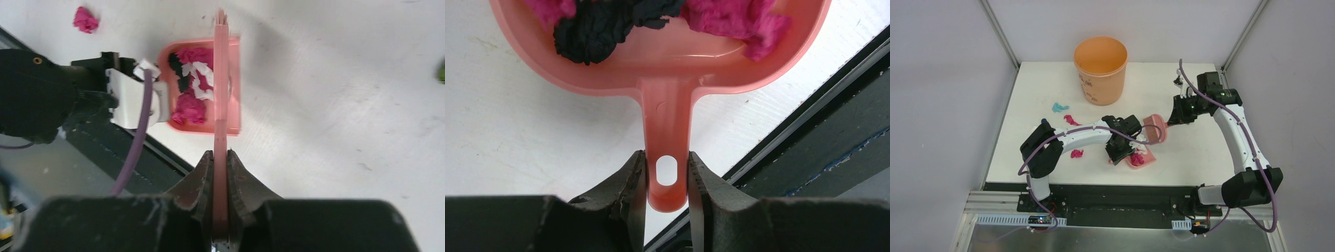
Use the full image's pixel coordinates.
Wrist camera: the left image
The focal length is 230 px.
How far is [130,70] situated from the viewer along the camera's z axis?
0.257m

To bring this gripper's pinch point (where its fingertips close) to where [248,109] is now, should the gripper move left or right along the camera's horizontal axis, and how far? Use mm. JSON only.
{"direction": "right", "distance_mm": 40}

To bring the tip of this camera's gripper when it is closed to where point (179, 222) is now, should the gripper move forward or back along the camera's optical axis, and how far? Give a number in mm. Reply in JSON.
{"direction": "back", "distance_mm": 113}

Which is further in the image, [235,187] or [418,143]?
[418,143]

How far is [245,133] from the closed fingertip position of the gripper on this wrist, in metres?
0.210

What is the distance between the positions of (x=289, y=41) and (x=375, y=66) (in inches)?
4.16

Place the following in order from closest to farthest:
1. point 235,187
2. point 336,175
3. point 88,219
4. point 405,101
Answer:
point 88,219 < point 235,187 < point 405,101 < point 336,175

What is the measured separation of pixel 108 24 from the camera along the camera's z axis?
0.400 meters

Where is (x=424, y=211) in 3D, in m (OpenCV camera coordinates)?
(0.259, 0.107, 0.288)

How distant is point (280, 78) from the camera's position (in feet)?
1.022

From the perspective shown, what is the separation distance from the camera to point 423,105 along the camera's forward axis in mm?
258

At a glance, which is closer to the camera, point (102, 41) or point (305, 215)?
point (305, 215)

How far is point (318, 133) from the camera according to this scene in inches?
12.30

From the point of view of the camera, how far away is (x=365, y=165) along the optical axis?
301mm

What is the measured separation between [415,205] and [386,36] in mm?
217

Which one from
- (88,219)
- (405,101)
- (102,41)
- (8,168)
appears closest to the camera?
(88,219)

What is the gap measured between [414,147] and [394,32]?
13.9 cm

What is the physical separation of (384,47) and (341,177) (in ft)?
0.567

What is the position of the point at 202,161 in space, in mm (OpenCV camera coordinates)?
(-10, 17, 116)

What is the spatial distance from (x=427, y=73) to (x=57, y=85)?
36.5 centimetres

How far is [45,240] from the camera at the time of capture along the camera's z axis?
0.030 meters

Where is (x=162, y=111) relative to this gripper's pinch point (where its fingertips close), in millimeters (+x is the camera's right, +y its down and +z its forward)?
(-62, -35, 86)

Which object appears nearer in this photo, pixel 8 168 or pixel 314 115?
pixel 314 115

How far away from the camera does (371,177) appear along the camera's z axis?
0.301 metres

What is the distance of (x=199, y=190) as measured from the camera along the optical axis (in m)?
0.080

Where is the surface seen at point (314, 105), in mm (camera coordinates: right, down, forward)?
(124, -31, 304)

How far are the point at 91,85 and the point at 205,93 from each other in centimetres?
16.3
